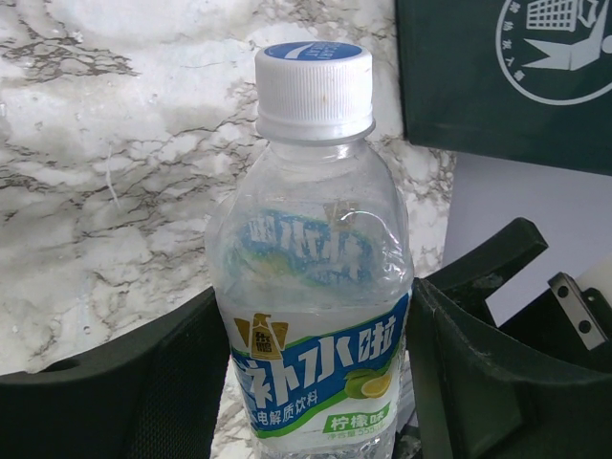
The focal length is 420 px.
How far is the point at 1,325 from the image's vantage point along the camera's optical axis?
25.0 cm

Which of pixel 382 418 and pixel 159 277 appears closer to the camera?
pixel 382 418

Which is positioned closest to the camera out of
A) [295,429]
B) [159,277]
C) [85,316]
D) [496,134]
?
[295,429]

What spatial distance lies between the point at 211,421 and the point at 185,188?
0.230 metres

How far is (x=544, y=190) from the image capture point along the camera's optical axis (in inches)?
25.28

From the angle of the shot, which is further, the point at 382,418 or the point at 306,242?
the point at 382,418

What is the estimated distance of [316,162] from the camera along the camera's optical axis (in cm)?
11.3

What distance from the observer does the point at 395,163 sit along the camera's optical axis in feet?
1.791

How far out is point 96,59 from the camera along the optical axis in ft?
0.855

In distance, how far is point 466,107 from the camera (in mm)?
459

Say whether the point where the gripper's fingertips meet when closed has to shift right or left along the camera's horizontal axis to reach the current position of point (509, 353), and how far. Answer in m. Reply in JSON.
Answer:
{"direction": "right", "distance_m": 0.034}

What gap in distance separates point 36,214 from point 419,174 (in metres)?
0.482

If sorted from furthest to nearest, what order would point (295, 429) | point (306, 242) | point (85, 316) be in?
point (85, 316) → point (295, 429) → point (306, 242)

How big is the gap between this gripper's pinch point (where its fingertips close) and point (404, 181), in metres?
0.452

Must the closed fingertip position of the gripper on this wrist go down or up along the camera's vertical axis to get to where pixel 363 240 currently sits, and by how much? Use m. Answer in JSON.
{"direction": "up", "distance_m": 0.017}

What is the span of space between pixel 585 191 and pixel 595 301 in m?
0.521

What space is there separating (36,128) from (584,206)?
685 millimetres

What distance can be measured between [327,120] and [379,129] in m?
0.417

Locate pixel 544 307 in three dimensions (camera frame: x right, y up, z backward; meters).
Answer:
(0.124, -0.040, -0.204)

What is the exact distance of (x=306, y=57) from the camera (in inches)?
3.98

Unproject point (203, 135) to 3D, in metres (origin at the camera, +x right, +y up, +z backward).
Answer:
(-0.078, 0.072, -0.324)

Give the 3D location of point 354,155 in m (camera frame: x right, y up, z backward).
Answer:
(0.014, 0.021, -0.117)

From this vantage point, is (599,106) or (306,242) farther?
(599,106)

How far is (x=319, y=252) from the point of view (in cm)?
11.2

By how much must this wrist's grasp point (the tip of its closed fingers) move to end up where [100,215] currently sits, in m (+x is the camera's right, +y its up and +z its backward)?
(-0.137, 0.029, -0.130)

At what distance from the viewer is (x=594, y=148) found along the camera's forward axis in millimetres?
382

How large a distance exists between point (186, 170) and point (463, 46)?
320mm
